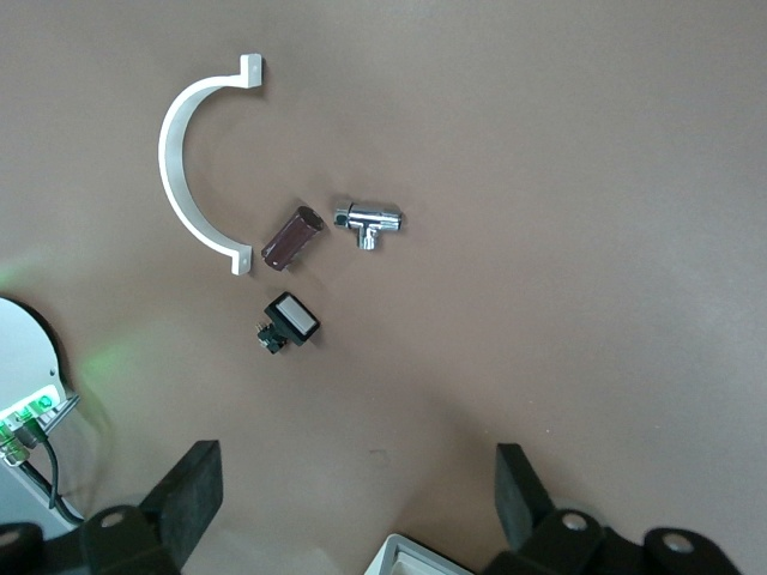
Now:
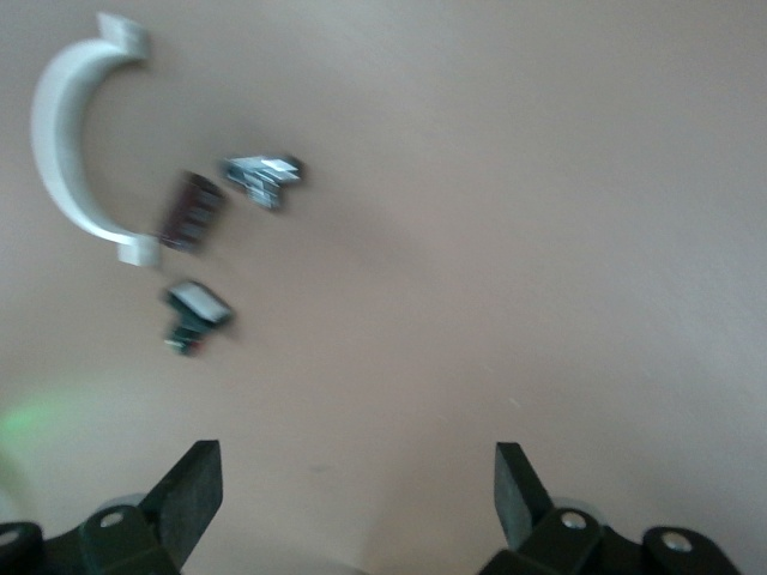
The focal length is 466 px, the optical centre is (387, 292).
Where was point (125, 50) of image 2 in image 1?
[249, 85]
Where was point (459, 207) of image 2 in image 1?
[536, 278]
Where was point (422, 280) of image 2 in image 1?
[492, 328]
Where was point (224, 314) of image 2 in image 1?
[313, 326]
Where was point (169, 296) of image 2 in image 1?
[266, 305]
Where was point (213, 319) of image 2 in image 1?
[304, 331]
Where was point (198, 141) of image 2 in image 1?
[306, 175]
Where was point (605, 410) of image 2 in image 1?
[619, 447]
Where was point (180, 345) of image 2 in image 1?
[270, 343]
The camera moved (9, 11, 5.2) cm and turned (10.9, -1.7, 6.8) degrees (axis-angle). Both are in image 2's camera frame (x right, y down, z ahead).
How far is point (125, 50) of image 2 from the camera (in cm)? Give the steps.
In image 1: (249, 85)
Lens distortion: small
With the camera's turn undone = (249, 85) rotated by (-10.9, 1.7, -6.8) degrees = (255, 200)
Parallax in y = 200 - 50 = 150 px
Pixels from centre = 200 - 292 = -92 px
Depth = (focal length * move down - pixels from centre * move ahead) / parallax = (466 * 11 - (-92) * 5.2) / 150 = (5126 - (-478.4)) / 150 = 5604.4 / 150 = 37.4 cm
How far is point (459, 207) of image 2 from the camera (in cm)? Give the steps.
In image 1: (536, 278)
Lens distortion: small
With the camera's turn undone = (536, 278) rotated by (-10.9, 1.7, -6.8) degrees = (555, 349)
Parallax in y = 349 - 207 = 142 px
Pixels from centre = 349 - 292 = 57 px
Depth = (focal length * move down - pixels from centre * move ahead) / parallax = (466 * 11 - 57 * 5.2) / 142 = (5126 - 296.4) / 142 = 4829.6 / 142 = 34.0 cm
